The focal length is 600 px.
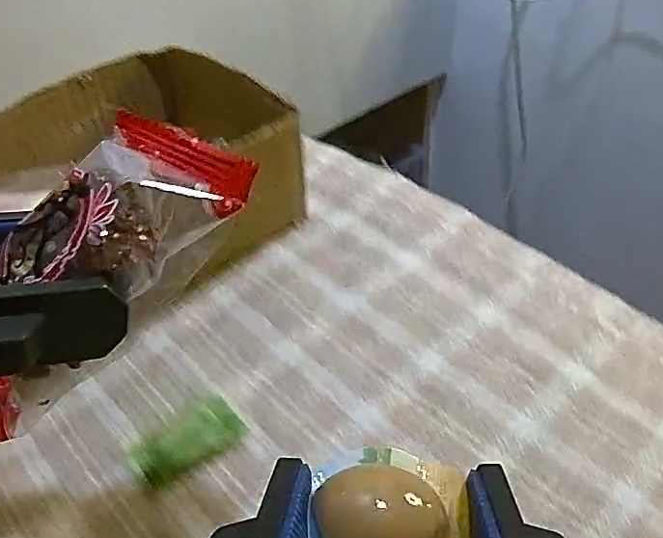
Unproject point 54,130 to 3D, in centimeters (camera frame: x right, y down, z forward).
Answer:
(-18.3, -9.4, 35.6)

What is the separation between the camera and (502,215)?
32.54 inches

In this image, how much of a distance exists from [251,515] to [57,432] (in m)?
0.094

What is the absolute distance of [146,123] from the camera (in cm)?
14.1

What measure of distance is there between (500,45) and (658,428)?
1.948 ft

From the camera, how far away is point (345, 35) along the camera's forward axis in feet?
1.970

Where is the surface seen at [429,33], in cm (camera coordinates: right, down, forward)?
(11.8, -29.8, 69.8)

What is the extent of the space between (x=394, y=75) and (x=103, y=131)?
0.410 m

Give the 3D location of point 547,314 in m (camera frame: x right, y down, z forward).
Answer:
(0.099, 0.020, 0.260)

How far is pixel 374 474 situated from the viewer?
0.113 m

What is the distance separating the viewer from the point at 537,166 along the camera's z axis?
0.739 meters

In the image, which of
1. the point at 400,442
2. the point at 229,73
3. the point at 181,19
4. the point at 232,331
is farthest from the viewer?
the point at 181,19

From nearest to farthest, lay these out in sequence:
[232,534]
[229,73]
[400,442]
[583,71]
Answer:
[232,534] → [400,442] → [229,73] → [583,71]

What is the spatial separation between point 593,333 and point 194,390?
0.584 feet

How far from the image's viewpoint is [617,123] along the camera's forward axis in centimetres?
62.3

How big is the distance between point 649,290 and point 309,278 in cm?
58.4

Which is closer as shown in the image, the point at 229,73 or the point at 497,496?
the point at 497,496

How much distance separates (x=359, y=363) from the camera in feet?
0.805

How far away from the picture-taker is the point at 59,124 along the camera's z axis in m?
0.357

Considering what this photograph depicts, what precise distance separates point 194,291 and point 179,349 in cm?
3.6

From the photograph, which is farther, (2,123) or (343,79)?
(343,79)

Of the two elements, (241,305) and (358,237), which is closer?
(241,305)

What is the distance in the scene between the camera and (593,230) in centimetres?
71.9
